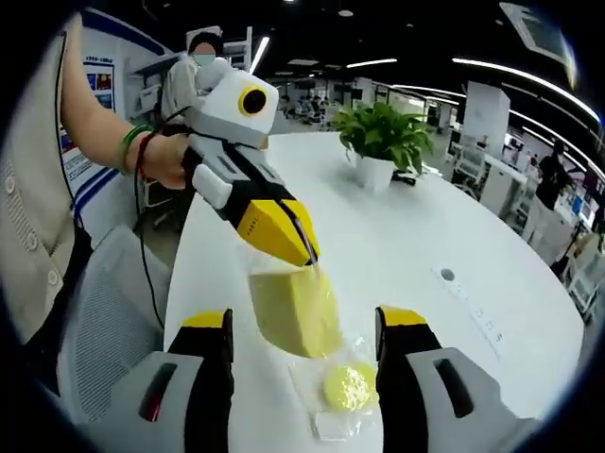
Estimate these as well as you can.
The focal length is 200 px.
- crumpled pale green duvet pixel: not in frame
- the surface at (382, 137) z distance from camera (centimetres): 56.2
